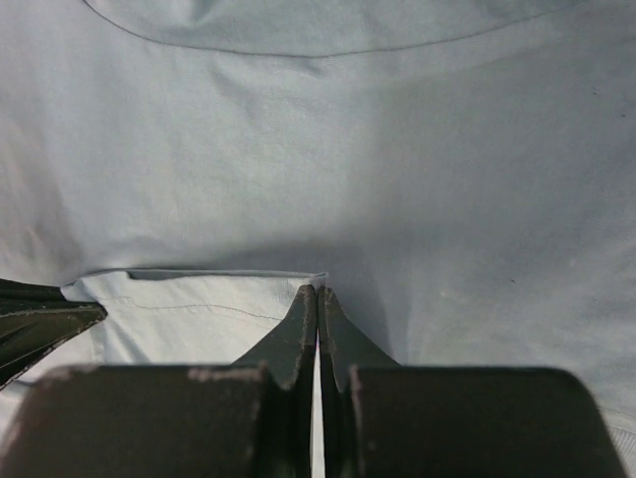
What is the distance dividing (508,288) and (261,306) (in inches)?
4.44

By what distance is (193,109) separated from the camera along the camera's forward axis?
0.184 m

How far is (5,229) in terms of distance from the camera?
267 millimetres

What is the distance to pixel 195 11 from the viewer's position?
0.167m

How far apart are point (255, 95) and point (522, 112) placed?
10.4 cm

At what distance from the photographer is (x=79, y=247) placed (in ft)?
0.802

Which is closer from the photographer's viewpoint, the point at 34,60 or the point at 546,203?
the point at 546,203

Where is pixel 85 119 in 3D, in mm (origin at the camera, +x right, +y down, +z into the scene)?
(-123, -63, 211)

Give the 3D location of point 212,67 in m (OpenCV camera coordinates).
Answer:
(-0.046, -0.074, 0.174)

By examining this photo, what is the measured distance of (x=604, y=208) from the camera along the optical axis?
13.4cm

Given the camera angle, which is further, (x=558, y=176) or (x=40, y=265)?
(x=40, y=265)

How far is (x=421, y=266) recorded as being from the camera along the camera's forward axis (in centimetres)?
16.6

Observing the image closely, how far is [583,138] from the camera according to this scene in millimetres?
129

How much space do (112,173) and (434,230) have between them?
0.171 m

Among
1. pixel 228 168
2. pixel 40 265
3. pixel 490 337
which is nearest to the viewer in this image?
pixel 490 337

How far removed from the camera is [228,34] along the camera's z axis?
0.165 metres

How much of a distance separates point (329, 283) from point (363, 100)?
0.081 m

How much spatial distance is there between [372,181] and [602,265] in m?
0.089

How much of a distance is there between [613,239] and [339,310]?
0.100m

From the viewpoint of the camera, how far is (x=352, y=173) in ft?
0.542

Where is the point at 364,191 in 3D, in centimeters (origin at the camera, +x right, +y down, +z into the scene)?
(1.9, -2.0, 16.5)

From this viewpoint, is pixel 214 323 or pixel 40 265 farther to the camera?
pixel 40 265

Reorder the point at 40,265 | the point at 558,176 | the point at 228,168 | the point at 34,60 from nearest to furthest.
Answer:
the point at 558,176
the point at 228,168
the point at 34,60
the point at 40,265
